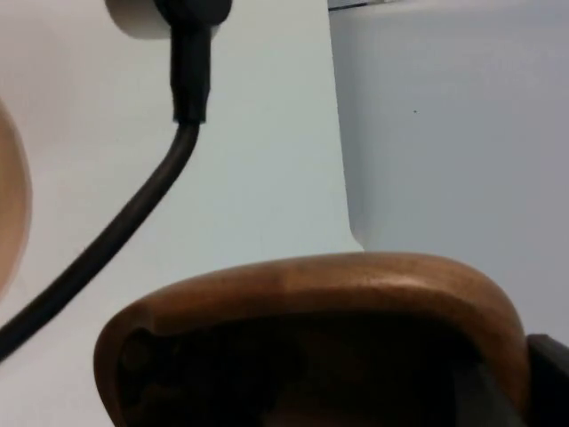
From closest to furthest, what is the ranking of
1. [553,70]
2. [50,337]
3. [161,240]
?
[50,337], [161,240], [553,70]

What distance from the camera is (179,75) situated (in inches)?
5.05

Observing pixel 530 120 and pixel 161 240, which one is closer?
pixel 161 240

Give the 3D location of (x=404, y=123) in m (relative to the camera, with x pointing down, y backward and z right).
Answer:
(-0.114, -0.587, 0.130)

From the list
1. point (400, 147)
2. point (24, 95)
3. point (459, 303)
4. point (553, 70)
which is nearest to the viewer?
point (459, 303)

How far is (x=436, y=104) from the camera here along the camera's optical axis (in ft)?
1.831

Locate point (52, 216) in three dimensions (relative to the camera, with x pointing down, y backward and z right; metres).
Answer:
(-0.008, -0.371, -0.157)

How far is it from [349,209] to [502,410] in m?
0.598

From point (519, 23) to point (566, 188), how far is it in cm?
16.0

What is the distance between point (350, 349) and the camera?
0.127 meters

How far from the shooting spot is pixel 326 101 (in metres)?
0.578

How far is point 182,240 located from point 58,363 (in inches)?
5.23

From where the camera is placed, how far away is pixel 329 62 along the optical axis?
57.3 centimetres

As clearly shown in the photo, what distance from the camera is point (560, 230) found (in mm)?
535

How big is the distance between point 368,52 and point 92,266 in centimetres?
52.4

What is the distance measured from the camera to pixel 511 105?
520mm

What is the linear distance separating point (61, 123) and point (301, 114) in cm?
25.3

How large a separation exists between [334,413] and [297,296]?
0.154 ft

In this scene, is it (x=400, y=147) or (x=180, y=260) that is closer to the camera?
(x=180, y=260)

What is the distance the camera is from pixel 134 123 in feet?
1.340

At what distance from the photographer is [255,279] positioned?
104 millimetres

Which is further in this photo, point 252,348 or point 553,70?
point 553,70

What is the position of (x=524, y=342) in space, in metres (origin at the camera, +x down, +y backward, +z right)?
(0.023, -0.110, 0.048)
